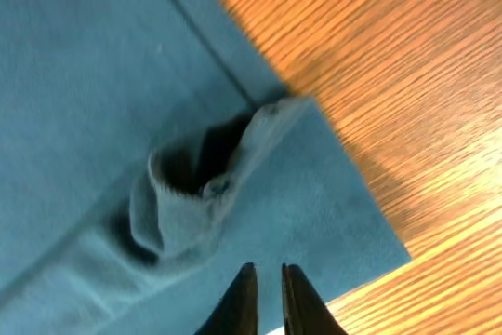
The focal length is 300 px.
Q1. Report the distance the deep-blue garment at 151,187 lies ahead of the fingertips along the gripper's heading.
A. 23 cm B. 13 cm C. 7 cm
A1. C

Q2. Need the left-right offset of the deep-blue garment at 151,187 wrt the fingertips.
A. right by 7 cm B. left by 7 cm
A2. B

